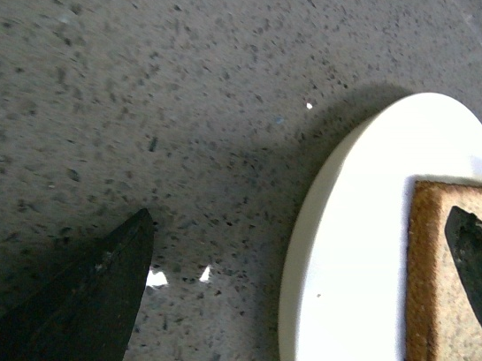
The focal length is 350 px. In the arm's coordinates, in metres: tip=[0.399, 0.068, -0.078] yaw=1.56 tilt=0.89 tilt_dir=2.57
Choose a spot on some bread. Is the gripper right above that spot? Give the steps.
Bread: pixel (444, 330)
Where the gripper would land: (252, 218)
Error right in the picture ≈ 0.102 m
Error up in the picture ≈ -0.049 m
Picture right, in the arm's axes = (cos(yaw), sin(yaw)) = (cos(1.56), sin(1.56)) = (0.011, 1.000)
Picture up, in the arm's axes = (-sin(yaw), cos(yaw)) = (-1.000, 0.011)
Move = error right × picture right + error up × picture up = 0.102 × (0.011, 1.000) + (-0.049) × (-1.000, 0.011) = (0.050, 0.101) m
New position = tip + move = (0.399, 0.068) + (0.050, 0.101) = (0.449, 0.169) m
Distance to move = √(0.050² + 0.101²) = 0.113 m
Lined up (within 0.02 m)? 0.113 ≥ 0.02, so no
